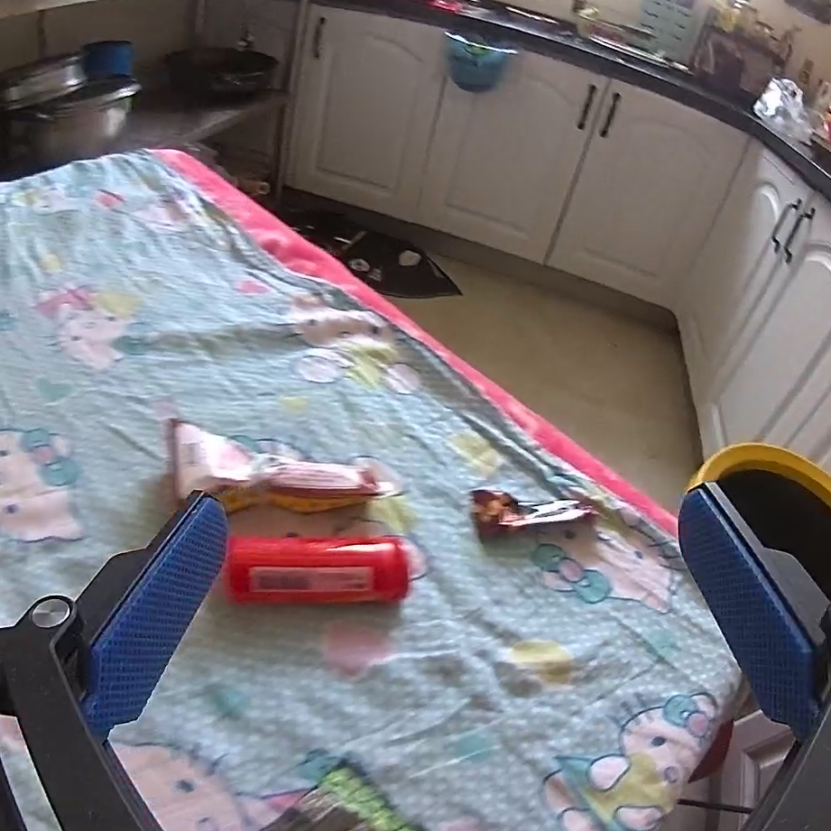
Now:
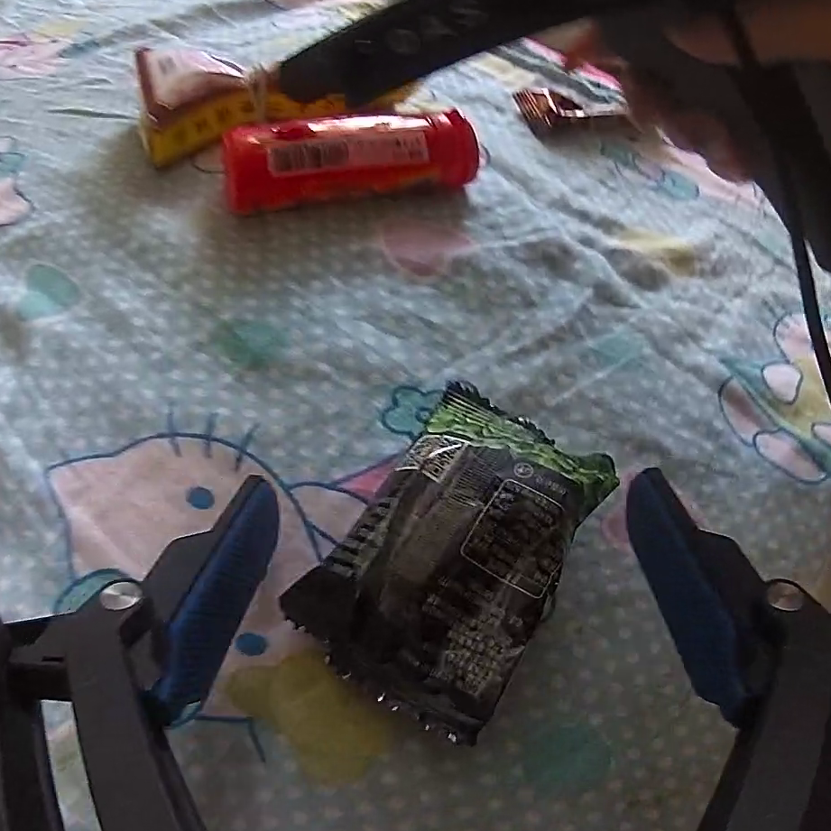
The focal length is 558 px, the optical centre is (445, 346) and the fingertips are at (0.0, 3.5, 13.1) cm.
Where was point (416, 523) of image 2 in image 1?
out of view
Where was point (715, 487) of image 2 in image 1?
out of view
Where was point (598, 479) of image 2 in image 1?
out of view
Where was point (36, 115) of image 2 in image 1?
[89, 421]
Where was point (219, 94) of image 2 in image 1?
[228, 489]
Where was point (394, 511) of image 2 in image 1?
[286, 829]
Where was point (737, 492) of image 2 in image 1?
out of view
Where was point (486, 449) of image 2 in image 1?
[346, 810]
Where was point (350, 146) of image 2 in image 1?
[312, 578]
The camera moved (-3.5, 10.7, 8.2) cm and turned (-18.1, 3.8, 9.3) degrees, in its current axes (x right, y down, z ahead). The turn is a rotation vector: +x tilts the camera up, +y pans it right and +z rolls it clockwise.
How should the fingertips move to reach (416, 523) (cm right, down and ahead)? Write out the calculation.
Same point in image 1: out of view, so can't triangulate
Estimated depth: about 11.3 cm
Right of the camera = (x - centre x) * depth / focal length = (416 - 445) * 11.3 / 558 = -0.6 cm
Down from the camera = (y - centre y) * depth / focal length = (523 - 346) * 11.3 / 558 = 3.6 cm
Offset = (right, down, depth) - fingertips = (-0.6, 3.6, 11.3) - (0.0, 3.5, 13.1) = (-0.6, 0.1, -1.8) cm
Between the fingers? yes
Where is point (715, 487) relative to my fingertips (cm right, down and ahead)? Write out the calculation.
Same point in image 1: out of view, so can't triangulate
Estimated depth: about 15.0 cm
Right of the camera: about 8.1 cm
Down from the camera: about 4.3 cm
Offset = (right, down, depth) - fingertips = (8.1, 4.3, 15.0) - (0.0, 3.5, 13.1) = (8.1, 0.8, 1.9) cm
Between the fingers? no
